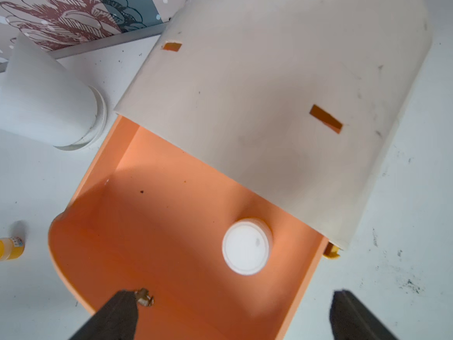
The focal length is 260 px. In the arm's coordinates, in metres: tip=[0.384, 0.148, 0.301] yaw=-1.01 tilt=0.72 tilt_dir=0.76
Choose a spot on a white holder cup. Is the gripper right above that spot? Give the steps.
White holder cup: at (50, 107)
Where the gripper would land: (253, 268)
Gap right in the image ~ -0.283 m
Gap up in the image ~ 0.167 m
Image right, in the arm's axes = (cos(yaw), sin(yaw)) = (cos(-1.01), sin(-1.01)) = (0.532, -0.847)
Image up, in the arm's axes = (-sin(yaw), cos(yaw)) = (0.847, 0.532)
Move = gap right * image right + gap up * image up = -0.283 * (0.532, -0.847) + 0.167 * (0.847, 0.532) = (-0.009, 0.329) m
New position = tip + move = (0.384, 0.148) + (-0.009, 0.329) = (0.375, 0.477) m
Length of the move = sqrt((-0.009)**2 + 0.329**2) = 0.329 m
Lined up (within 0.02 m)? 0.329 >= 0.02, so no
